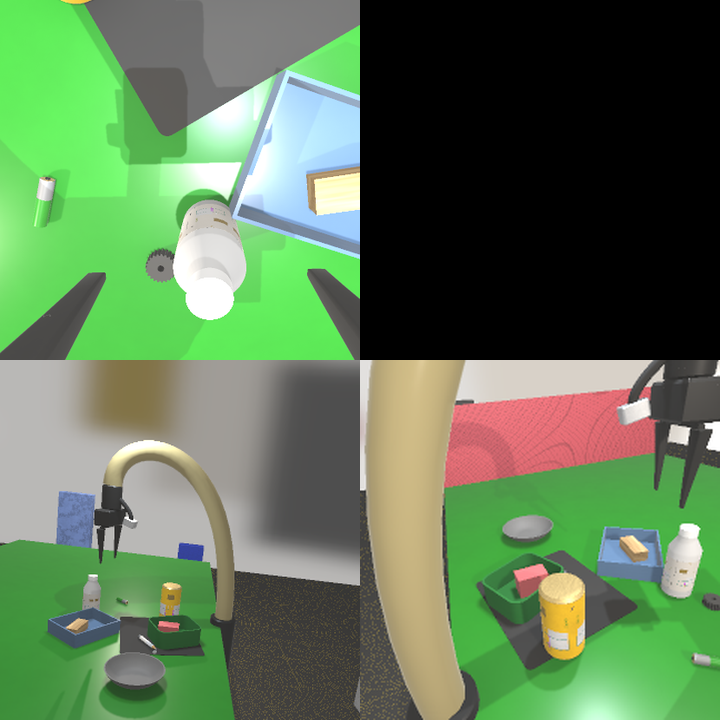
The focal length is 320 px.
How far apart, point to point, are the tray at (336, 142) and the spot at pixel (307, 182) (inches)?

2 inches

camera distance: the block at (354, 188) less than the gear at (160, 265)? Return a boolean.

true

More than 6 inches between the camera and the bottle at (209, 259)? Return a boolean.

true

